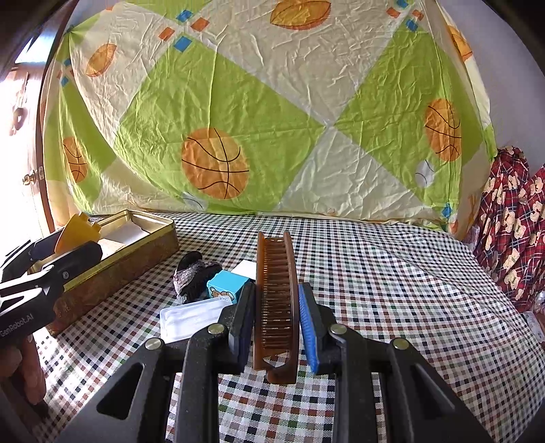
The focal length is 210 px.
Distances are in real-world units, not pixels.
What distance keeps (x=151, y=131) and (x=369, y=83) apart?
0.49m

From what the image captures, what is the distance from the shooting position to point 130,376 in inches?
1.83

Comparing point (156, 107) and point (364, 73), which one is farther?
point (156, 107)

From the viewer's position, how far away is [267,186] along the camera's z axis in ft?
1.41

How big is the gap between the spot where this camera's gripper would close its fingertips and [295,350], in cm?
4.1

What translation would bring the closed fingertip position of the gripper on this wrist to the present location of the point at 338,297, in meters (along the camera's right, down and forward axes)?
(0.077, 0.041, 0.113)

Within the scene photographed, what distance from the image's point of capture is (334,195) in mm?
430

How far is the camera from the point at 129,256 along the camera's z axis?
0.804 ft

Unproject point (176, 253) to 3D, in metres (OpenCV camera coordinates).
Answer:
(-0.169, 0.032, 0.333)

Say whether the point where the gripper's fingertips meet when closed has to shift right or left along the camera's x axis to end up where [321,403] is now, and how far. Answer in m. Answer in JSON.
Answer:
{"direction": "right", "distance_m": 0.035}

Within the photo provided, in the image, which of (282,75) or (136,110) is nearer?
(282,75)

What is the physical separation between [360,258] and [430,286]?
12.7 centimetres

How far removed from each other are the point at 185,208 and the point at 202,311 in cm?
37.7

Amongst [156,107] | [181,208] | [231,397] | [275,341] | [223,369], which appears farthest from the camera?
[181,208]

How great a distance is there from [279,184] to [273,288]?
338 mm

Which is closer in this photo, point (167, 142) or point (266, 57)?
point (266, 57)

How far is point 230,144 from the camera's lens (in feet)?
1.30

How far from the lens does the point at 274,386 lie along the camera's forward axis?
5.51 inches

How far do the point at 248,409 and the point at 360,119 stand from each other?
19.01 inches

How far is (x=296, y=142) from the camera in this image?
0.39 metres

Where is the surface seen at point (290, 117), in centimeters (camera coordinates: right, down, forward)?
(3.1, -23.1, 36.8)

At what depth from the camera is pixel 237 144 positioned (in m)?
0.40

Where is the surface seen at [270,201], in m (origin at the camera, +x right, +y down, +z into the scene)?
(-0.008, -0.072, 0.447)

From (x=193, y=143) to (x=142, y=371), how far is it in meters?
0.44

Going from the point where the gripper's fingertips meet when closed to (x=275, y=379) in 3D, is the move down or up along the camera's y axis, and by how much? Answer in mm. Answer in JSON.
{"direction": "down", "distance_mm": 40}

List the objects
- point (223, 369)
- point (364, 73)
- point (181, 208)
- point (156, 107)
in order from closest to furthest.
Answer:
1. point (223, 369)
2. point (364, 73)
3. point (156, 107)
4. point (181, 208)

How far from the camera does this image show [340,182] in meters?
0.42
